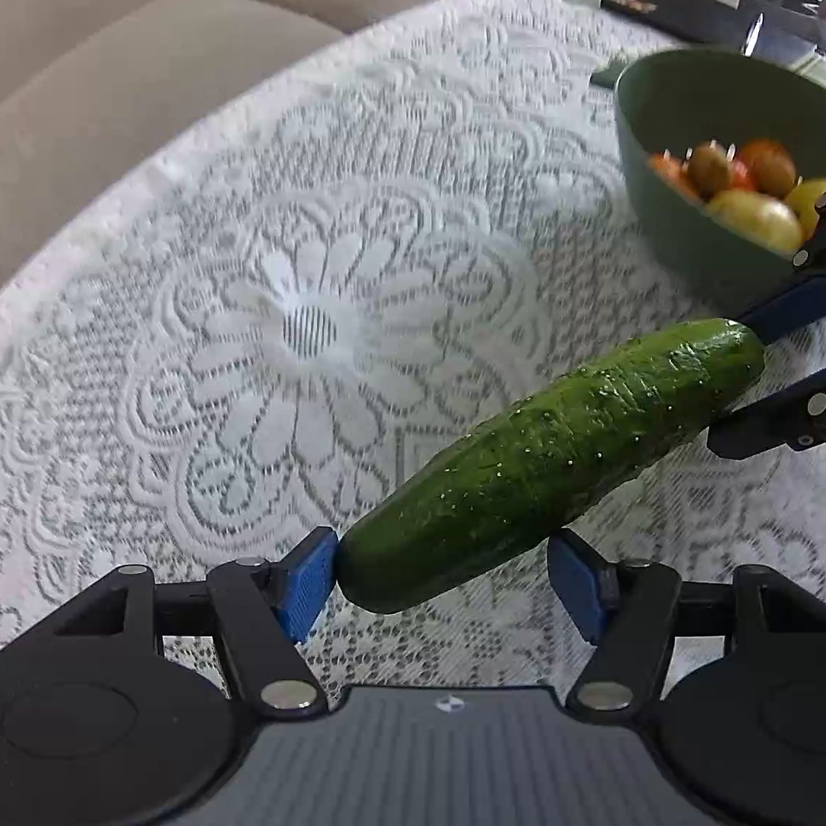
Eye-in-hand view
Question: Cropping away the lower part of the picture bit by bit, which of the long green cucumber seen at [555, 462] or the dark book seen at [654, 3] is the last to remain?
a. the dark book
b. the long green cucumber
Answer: a. the dark book

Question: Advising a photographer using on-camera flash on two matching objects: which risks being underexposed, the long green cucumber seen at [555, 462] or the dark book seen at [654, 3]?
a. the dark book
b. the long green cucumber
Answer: a. the dark book

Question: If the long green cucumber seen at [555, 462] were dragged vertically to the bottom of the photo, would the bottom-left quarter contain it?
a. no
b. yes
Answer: a. no

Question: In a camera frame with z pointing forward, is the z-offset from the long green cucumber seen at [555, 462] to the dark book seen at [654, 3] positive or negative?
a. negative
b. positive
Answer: b. positive

